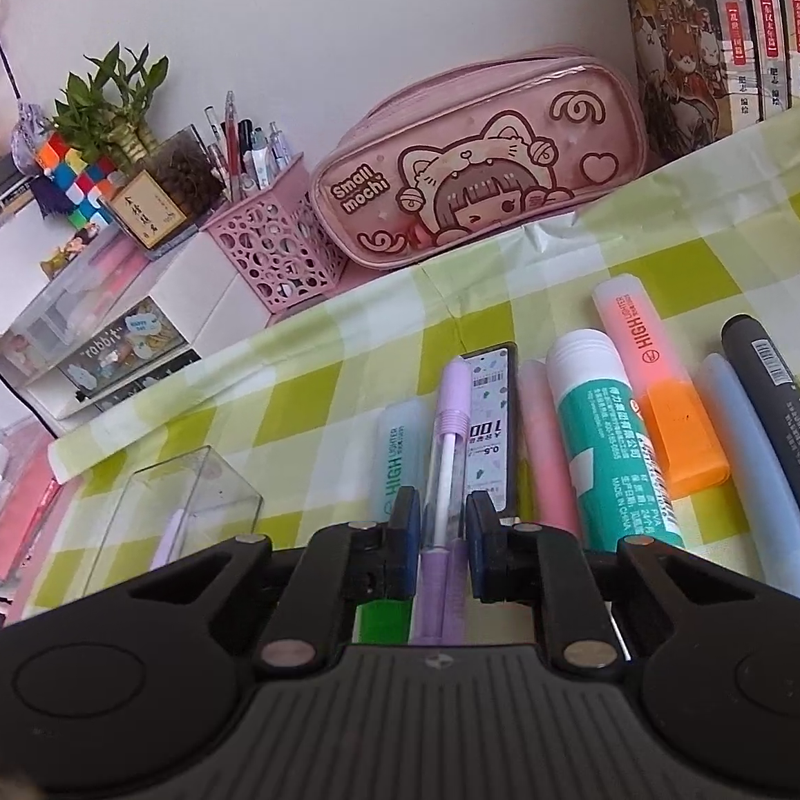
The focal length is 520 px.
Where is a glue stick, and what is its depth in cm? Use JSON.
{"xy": [608, 455], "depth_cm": 15.1}
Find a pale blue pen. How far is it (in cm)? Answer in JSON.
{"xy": [760, 483], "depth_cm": 13.3}
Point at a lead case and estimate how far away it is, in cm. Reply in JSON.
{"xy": [490, 427], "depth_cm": 21.4}
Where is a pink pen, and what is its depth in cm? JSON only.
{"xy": [546, 455], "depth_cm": 17.8}
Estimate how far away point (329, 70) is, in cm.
34.4
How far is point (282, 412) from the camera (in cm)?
30.9
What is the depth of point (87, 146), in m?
0.301
